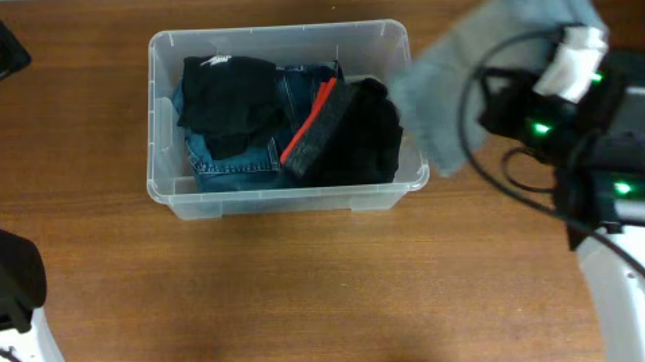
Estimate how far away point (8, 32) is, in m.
0.738
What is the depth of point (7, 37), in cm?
73.7
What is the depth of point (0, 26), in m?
0.742
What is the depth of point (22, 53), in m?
0.741
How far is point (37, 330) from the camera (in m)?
0.574
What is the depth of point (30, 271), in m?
0.539
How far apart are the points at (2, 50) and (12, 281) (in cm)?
32.8
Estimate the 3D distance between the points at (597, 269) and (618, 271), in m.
0.023
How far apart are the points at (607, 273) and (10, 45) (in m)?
0.670
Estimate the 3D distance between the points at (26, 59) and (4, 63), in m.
0.035
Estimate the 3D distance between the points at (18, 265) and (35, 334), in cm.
9.2
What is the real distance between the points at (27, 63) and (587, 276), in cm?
63.9
